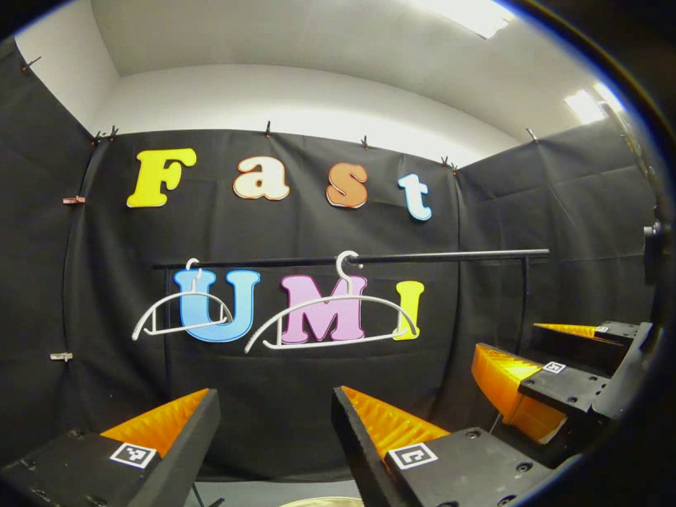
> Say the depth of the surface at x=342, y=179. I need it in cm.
117.5cm
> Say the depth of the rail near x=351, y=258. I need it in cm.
50.3cm
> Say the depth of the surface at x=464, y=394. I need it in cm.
104.4cm
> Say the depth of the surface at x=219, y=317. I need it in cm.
84.2cm
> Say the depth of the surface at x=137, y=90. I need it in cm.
111.7cm
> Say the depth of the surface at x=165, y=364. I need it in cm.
73.0cm
